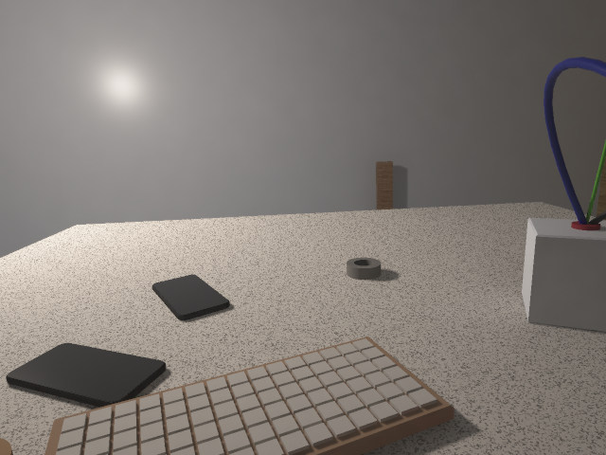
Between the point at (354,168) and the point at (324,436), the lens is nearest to the point at (324,436).
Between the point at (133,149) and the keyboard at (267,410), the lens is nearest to the keyboard at (267,410).
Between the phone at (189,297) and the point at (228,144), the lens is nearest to the phone at (189,297).
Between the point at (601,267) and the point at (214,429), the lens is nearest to the point at (214,429).
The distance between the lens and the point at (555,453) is 29.2 centimetres.
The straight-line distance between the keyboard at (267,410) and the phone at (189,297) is 29.7 centimetres.
